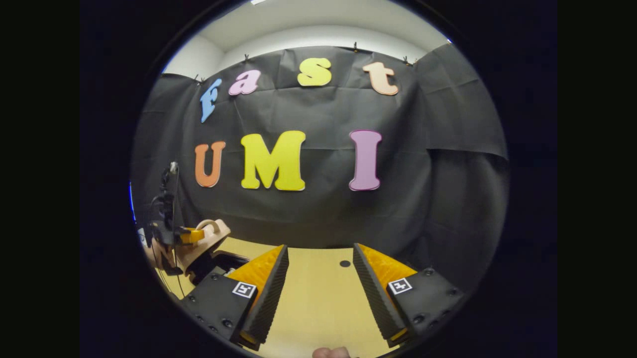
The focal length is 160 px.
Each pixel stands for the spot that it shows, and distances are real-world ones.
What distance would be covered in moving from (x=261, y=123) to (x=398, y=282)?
916mm

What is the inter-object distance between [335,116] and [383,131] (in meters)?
0.26

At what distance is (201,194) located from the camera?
86.0cm

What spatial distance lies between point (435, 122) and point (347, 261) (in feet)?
3.35

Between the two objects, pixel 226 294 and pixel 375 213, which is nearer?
pixel 226 294

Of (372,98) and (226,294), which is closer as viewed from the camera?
(226,294)

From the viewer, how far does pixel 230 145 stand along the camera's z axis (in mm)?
791

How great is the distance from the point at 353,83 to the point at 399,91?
0.29m

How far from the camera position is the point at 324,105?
74.0 centimetres

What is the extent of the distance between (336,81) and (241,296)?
1.02m

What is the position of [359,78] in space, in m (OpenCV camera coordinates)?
(0.249, -0.764, 0.700)

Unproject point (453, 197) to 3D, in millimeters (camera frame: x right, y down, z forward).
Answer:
(733, 18, 653)

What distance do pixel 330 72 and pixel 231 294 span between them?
1080mm

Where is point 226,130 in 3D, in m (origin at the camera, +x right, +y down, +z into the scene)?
(-0.527, -0.425, 0.781)

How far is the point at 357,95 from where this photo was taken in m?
0.72

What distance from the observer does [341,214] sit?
0.82 meters

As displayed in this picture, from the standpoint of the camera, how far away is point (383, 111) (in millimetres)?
726

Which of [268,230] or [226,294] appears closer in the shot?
[226,294]

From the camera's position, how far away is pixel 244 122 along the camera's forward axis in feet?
2.51

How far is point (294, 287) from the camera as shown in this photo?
571 mm

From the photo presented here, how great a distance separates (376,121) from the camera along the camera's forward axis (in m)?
0.73
